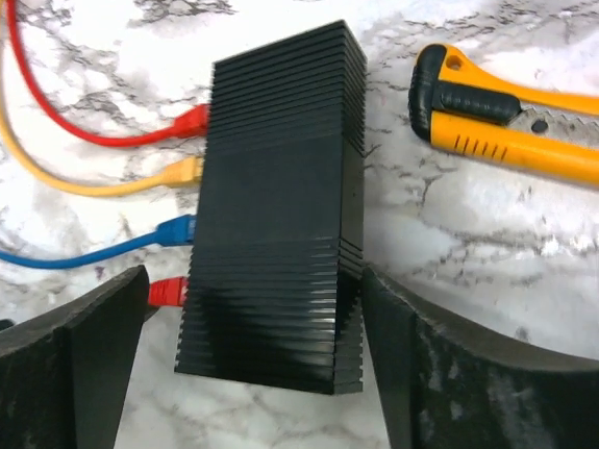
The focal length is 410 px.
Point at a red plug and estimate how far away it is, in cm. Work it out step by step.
Position in the image: (167, 292)
Edge pixels: (167, 280), (168, 306)
Apparent span = sqrt((168 - 167)**2 + (306 - 280)**2) = 26 px
Real span ~ 1.1 cm
Depth = focal length * real span / apparent span = 410 * 1.1 / 26 = 17.3 cm
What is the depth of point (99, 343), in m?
0.11
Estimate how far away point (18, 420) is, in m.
0.07
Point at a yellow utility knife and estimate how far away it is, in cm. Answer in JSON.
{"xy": [470, 113], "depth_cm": 15.6}
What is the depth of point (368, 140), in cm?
18.9
